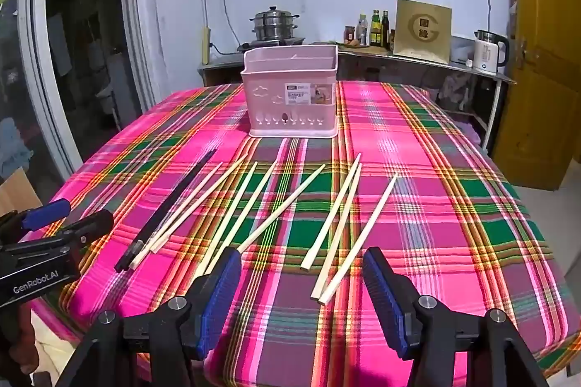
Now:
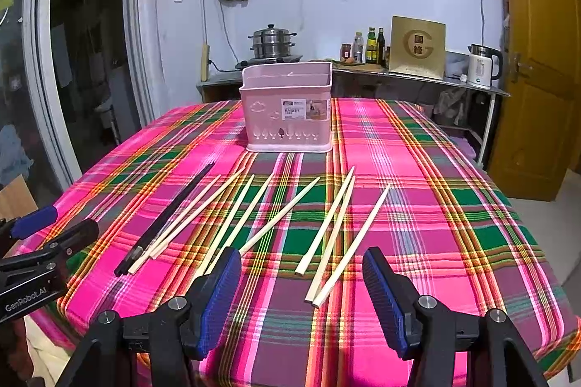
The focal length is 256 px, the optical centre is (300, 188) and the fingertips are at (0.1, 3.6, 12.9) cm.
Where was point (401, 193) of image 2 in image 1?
[409, 182]
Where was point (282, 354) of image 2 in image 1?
[287, 354]
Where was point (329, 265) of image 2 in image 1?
[335, 259]
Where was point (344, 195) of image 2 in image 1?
[351, 184]
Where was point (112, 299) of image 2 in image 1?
[113, 296]
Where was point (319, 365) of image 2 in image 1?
[326, 364]
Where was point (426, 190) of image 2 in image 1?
[434, 180]
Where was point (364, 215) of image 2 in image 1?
[371, 206]
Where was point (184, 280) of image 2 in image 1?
[186, 275]
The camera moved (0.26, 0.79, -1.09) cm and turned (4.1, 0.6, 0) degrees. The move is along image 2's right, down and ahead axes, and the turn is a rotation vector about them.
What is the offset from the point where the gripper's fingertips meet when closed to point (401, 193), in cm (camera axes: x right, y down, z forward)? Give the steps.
Same point in image 1: (409, 182)
Lens distortion: small
Without the rotation = (409, 182) rotated by (-4.1, -0.6, 0) degrees = (406, 200)
Disparity in y = 200 - 193 = 7 px, too small to triangulate
Estimated depth ~ 30.5 cm
Right of the camera ~ 12.9 cm
Down from the camera ~ 0.6 cm
From the fingertips = (right, down, depth) - fingertips = (12.9, 0.6, 30.5) - (0.1, 3.6, 12.9) = (12.8, -3.0, 17.6) cm
If I closed now, would that point be between the fingertips? no
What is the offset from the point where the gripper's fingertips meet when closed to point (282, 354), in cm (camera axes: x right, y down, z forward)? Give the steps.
Same point in image 1: (287, 354)
Lens distortion: large, but it mostly cancels out here
Without the rotation = (287, 354) rotated by (-4.1, -0.6, 0) degrees = (284, 381)
Disparity in y = 381 - 354 = 27 px
Pixels from centre = 381 - 188 = 193 px
Depth = (focal length * move down - pixels from centre * move ahead) / disparity = (256 * 0.79 - 193 * (-1.09)) / 27 = (202.24 - (-210.37)) / 27 = 412.61 / 27 = 15.3 cm
Right of the camera ~ -1.2 cm
Down from the camera ~ 11.8 cm
From the fingertips = (right, down, depth) - fingertips = (-1.2, 11.8, 15.3) - (0.1, 3.6, 12.9) = (-1.3, 8.2, 2.4) cm
If I closed now, would that point be between the fingertips? no
